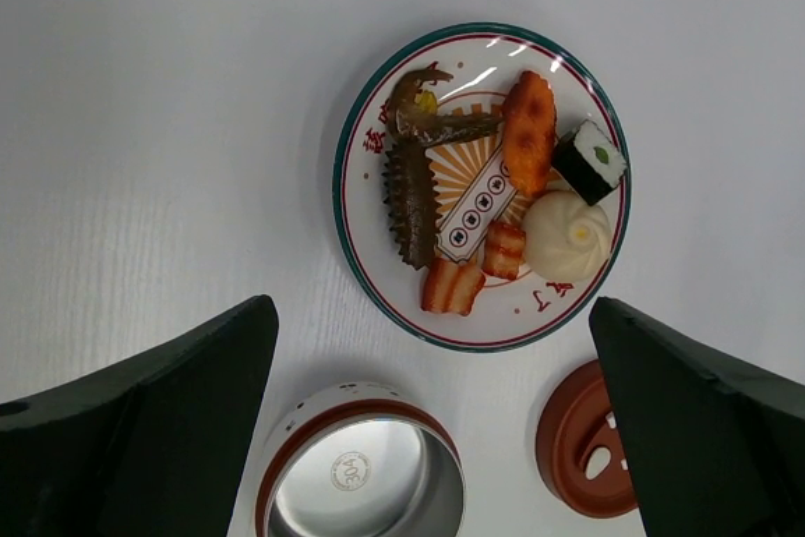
The width of the food at (x=568, y=229) is 5.4 centimetres.
Measured in 3D, the distance from the plate at (x=515, y=313) to the food at (x=568, y=229) is 6.7 centimetres.
